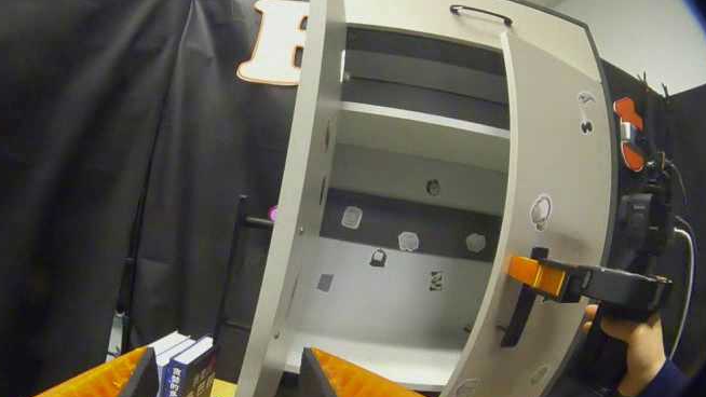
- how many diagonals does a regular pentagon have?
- a regular pentagon has five diagonals.
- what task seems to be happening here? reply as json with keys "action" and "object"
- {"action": "opening or closing", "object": "cabinet door"}
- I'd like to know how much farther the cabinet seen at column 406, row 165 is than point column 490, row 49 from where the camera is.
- Looks like 10.1 inches.
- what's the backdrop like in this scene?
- it's an indoor space with black fabric or sheeting hung behind the furniture.
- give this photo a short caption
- gripper at an open white cabinet door
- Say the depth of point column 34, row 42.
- The depth is 11.9 inches.
